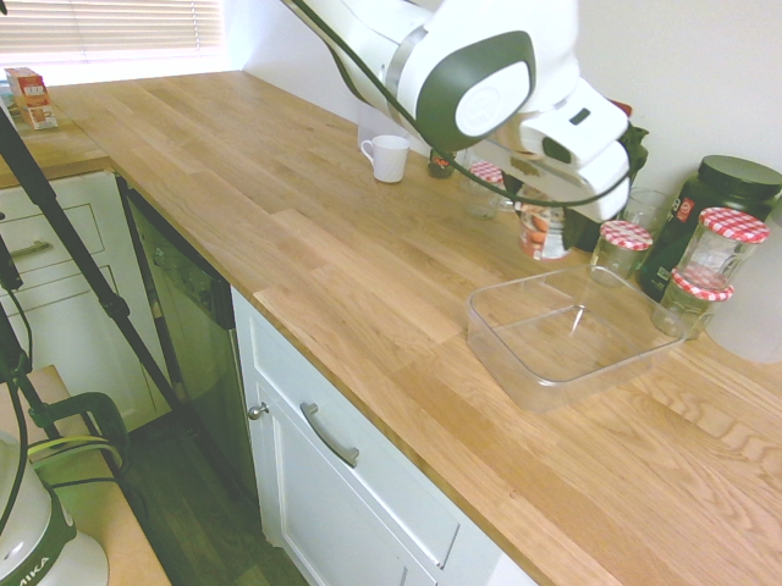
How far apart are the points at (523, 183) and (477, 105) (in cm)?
24.6
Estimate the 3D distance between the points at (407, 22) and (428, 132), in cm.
9.6
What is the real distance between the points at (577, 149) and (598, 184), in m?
0.04
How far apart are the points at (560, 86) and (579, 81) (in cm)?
2.8
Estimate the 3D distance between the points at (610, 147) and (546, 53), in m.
0.11
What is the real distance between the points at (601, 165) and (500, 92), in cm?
13.4
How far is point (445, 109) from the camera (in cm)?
36.7
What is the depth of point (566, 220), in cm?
55.5
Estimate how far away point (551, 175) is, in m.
0.51
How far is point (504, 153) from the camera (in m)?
0.55
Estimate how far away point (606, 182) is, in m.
0.45
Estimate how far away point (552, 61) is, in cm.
40.1
